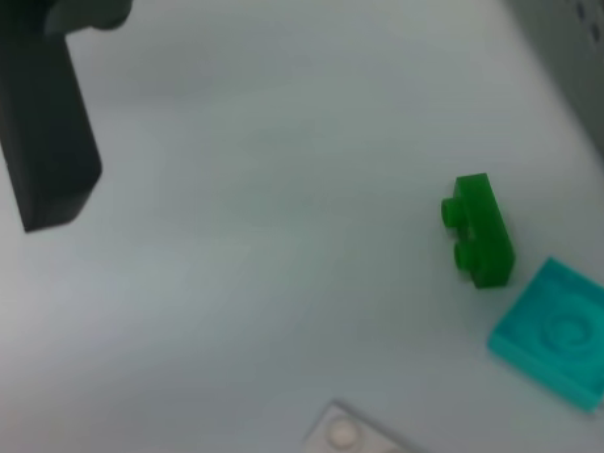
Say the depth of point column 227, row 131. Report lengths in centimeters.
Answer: about 27.7cm
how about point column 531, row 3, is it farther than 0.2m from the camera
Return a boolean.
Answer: true
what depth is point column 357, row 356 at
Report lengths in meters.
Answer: about 0.229m
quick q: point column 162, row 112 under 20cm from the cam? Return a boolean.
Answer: false
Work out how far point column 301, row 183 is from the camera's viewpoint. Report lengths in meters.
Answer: about 0.264m
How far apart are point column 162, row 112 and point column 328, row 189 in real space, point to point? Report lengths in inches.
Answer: about 2.7in
